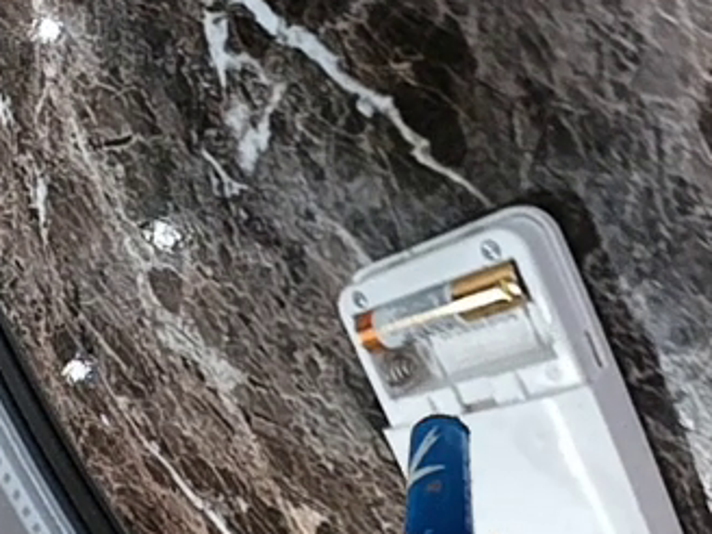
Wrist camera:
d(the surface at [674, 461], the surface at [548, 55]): 8.8 centimetres
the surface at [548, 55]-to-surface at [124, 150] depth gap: 9.1 centimetres
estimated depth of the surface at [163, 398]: 25.4 centimetres
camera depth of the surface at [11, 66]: 26.2 centimetres
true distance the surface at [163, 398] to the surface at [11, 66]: 13.9 centimetres
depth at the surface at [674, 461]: 14.4 centimetres
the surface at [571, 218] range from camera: 14.3 centimetres
